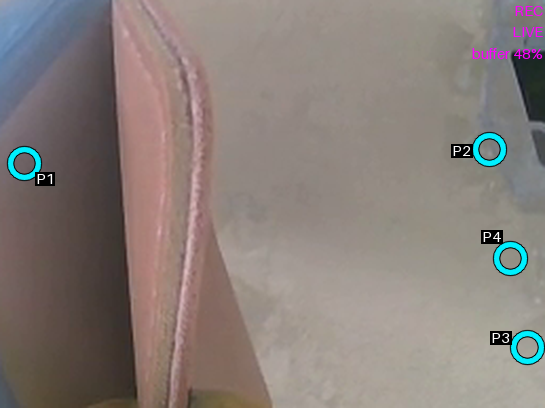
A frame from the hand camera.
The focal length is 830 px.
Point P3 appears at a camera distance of 32.4 cm.
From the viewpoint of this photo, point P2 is 35.4 cm away.
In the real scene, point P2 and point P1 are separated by 28.7 cm, point to point.
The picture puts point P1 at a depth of 9.2 cm.
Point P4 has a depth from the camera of 33.7 cm.
